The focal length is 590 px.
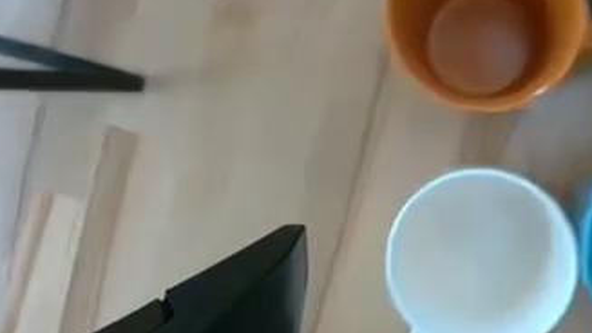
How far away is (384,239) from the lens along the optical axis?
35.7 cm

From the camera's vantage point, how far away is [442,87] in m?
0.29

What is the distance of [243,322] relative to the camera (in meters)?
0.08

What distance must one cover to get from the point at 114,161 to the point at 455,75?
224mm

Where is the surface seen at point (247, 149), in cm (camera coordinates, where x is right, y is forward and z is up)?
(-2.8, 37.9, 1.1)

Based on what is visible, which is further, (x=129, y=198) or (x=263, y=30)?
(x=129, y=198)

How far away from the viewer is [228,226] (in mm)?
386

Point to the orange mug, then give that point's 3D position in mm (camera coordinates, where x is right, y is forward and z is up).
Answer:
(482, 13), at (108, 326, 89)

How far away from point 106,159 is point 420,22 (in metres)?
0.22

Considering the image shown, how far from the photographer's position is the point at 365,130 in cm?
35.7

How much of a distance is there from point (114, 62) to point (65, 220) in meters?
0.11

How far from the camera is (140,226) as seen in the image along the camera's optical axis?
0.40 meters

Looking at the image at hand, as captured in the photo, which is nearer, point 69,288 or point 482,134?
point 482,134

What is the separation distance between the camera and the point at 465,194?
26.3cm

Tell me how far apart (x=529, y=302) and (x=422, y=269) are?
0.05 meters

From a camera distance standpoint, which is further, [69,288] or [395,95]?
[69,288]

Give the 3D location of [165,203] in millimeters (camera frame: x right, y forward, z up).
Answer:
(-80, 397, -23)

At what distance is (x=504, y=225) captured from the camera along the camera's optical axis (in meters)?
0.28
